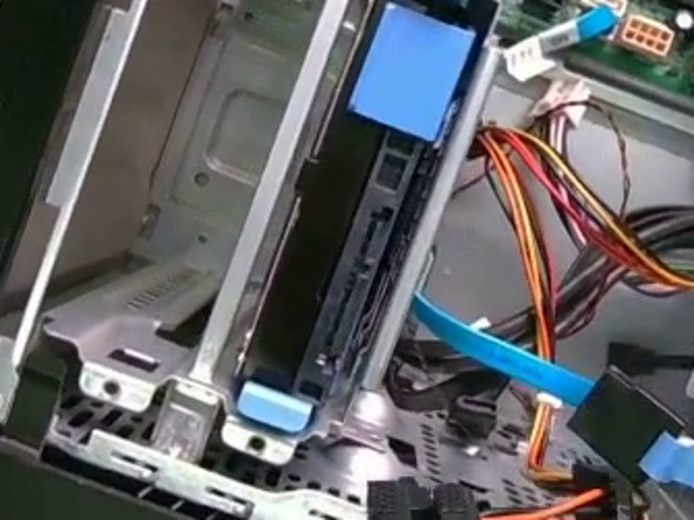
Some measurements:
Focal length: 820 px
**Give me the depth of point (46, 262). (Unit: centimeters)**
18.1 centimeters

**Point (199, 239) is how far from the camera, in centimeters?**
34.4 centimeters

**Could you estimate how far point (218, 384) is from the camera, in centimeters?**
19.5 centimeters

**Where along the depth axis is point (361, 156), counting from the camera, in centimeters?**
18.9 centimeters

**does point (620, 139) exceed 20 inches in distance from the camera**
nope

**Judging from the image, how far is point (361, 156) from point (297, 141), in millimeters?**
15 millimeters

